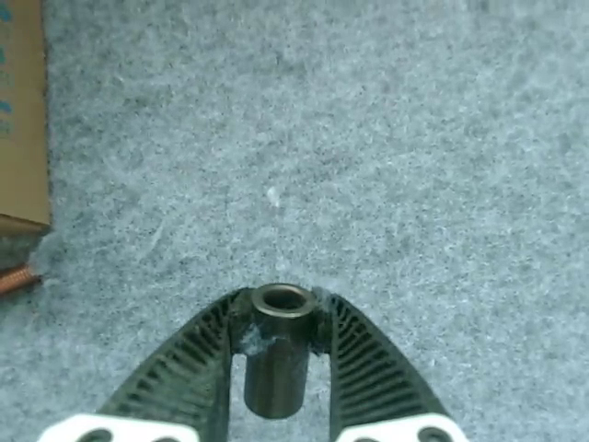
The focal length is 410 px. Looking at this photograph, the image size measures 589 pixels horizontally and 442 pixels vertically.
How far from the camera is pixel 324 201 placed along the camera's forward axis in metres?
0.181

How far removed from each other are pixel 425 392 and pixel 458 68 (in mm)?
151

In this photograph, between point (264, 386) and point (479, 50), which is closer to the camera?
point (264, 386)

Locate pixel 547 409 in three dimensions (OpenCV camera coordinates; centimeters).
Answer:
(9.3, 7.3, 16.0)

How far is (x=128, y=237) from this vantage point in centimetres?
18.6

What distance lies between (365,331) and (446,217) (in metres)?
0.088

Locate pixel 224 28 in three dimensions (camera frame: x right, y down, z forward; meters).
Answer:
(-0.039, -0.092, 0.199)

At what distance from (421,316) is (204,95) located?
0.138m

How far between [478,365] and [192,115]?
0.534ft

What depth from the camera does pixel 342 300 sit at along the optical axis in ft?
0.392

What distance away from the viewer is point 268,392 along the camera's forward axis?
116 mm

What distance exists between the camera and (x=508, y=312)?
167 millimetres

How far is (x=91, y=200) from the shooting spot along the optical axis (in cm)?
19.0

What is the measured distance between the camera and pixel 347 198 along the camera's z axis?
0.180 meters

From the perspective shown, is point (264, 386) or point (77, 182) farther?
point (77, 182)

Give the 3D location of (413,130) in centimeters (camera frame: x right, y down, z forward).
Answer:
(4.8, -4.0, 18.3)

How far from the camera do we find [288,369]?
11.3 cm

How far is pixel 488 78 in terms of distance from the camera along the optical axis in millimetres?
184

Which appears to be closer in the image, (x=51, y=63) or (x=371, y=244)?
(x=371, y=244)

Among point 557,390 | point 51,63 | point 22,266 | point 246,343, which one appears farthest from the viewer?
point 51,63

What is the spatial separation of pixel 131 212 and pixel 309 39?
11.4 cm

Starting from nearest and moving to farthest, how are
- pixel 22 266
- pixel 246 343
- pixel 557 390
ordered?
pixel 246 343 < pixel 557 390 < pixel 22 266

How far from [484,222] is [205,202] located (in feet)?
0.394
